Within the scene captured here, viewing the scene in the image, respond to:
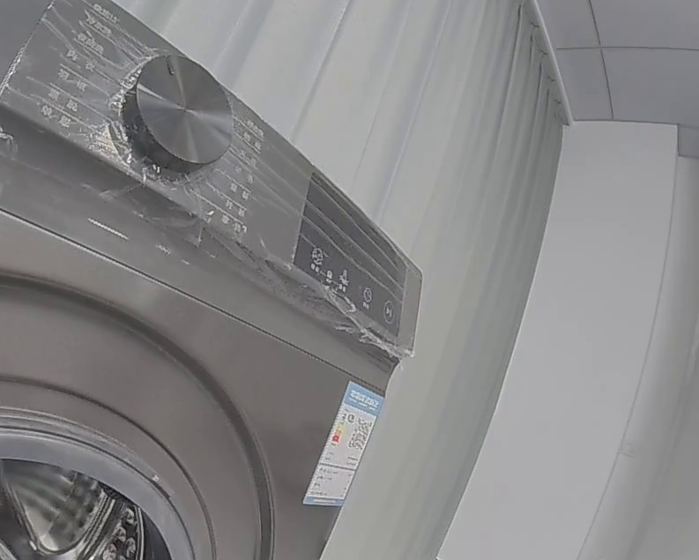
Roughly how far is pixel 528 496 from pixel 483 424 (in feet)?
1.48

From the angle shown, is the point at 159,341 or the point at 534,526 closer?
the point at 159,341

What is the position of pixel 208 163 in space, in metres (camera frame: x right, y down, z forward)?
(-0.070, -0.062, 0.231)

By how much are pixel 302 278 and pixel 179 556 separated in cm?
20.9

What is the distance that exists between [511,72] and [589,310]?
4.217ft

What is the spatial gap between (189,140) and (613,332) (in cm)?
266.3

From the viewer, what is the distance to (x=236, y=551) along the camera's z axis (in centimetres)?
30.3

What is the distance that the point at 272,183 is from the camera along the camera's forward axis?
0.29 metres

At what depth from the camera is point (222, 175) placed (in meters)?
0.25

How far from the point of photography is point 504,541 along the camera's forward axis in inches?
83.79

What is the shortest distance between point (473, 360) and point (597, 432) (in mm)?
849

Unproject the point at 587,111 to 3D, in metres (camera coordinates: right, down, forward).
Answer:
(1.545, -1.125, 2.892)

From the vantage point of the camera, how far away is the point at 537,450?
2.28 m

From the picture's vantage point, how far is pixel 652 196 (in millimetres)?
2577

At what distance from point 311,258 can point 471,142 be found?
1.66m

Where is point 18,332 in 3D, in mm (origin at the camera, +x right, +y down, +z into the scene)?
(-154, 18, 179)

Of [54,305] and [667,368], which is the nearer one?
[54,305]

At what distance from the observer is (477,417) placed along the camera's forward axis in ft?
7.38

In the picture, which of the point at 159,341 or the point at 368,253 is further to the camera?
the point at 368,253

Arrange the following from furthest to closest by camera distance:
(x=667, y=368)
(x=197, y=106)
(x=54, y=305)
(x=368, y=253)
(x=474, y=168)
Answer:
1. (x=667, y=368)
2. (x=474, y=168)
3. (x=368, y=253)
4. (x=197, y=106)
5. (x=54, y=305)

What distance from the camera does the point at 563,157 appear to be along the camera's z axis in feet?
9.56

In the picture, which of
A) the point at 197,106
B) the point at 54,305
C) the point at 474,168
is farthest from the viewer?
the point at 474,168

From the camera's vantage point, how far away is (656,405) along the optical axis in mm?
2190
